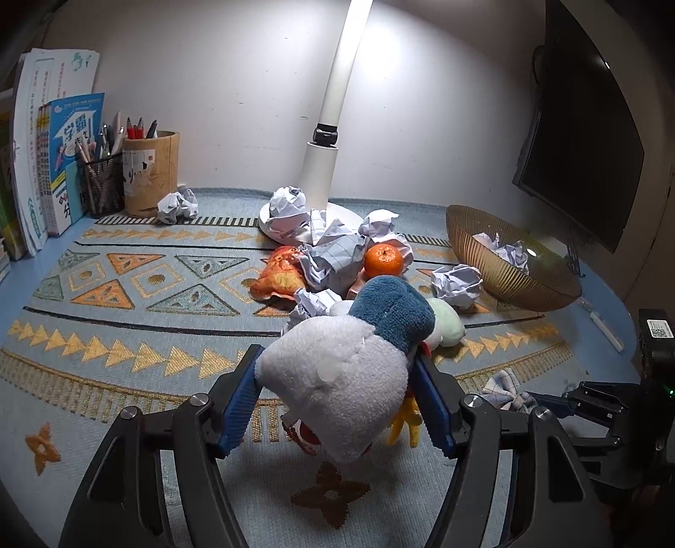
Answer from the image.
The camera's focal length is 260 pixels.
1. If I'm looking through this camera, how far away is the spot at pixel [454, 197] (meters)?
I'd say 0.496 m.
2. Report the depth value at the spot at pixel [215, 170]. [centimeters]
Somewhere near 37.7 cm.
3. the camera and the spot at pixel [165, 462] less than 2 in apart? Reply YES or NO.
NO.
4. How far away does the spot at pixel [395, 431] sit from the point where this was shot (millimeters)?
Close to 118 mm.
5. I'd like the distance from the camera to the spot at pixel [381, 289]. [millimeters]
Approximately 108 mm.
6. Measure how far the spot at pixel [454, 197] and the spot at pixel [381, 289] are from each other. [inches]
About 19.3 in apart.
